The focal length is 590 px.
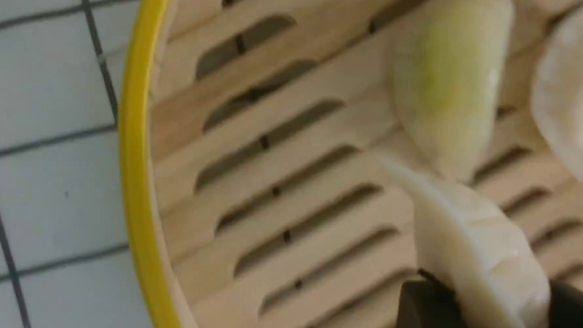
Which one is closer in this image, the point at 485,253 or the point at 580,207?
the point at 485,253

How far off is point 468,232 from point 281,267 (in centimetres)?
9.5

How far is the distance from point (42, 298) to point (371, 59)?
0.143 metres

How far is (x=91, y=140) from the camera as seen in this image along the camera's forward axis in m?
0.209

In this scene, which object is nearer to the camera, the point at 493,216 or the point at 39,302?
the point at 493,216

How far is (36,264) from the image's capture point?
0.682ft

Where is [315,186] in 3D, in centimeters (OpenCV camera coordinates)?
(0.8, 0.7, 19.3)

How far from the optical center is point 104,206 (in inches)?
8.25

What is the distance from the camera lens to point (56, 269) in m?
0.209

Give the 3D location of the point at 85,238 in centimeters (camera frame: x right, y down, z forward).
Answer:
(-7.4, 2.7, 20.9)

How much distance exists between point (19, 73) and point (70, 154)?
34 millimetres

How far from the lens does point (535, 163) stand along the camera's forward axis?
0.202m

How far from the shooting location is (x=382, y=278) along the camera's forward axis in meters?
0.198

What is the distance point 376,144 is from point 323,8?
0.047 m

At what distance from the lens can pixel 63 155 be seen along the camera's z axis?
0.683 feet

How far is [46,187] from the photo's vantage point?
0.682ft

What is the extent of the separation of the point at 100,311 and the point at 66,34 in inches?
3.99

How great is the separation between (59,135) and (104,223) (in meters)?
0.035

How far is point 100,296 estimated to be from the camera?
21.1 cm

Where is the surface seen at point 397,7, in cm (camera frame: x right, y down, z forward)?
(3.4, -5.1, 19.5)
